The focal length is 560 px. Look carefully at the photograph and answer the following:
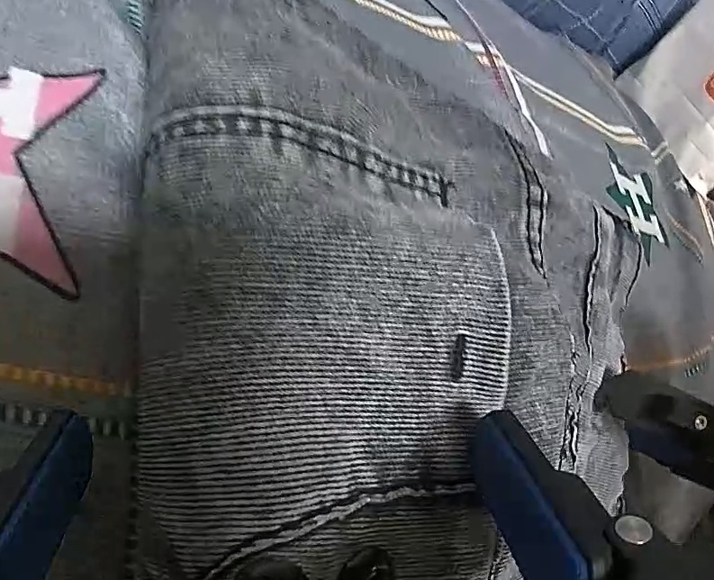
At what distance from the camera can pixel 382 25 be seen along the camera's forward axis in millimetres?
263

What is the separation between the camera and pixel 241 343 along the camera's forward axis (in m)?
0.100

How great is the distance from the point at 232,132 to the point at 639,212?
38.2cm

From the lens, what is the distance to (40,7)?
14.4 cm

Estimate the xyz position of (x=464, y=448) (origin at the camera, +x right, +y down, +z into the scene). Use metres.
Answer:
(0.024, 0.035, 0.118)

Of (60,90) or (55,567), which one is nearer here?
(55,567)

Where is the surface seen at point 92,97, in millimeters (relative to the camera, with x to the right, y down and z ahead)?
(-79, -59, 146)

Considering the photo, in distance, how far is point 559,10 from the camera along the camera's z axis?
1.646 feet

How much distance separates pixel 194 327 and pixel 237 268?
0.014m

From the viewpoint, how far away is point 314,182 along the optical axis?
0.117 metres

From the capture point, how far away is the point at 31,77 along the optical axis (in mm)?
135

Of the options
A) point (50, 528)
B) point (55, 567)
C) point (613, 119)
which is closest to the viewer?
point (50, 528)

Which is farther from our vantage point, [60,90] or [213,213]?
[60,90]

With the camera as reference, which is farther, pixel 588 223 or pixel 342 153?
pixel 588 223

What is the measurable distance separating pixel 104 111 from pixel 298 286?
0.092 metres

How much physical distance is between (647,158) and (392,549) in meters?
0.489

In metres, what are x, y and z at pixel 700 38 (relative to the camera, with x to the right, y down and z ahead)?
(0.423, -0.288, 0.517)

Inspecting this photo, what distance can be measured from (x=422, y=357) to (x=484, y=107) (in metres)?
0.213

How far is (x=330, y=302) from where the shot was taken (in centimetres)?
11.0

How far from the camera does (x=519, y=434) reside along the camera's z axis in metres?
0.106

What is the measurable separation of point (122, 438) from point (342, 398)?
0.194 ft

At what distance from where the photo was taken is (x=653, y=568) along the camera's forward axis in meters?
0.066

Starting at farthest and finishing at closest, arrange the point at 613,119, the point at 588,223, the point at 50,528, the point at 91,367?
the point at 613,119
the point at 588,223
the point at 91,367
the point at 50,528
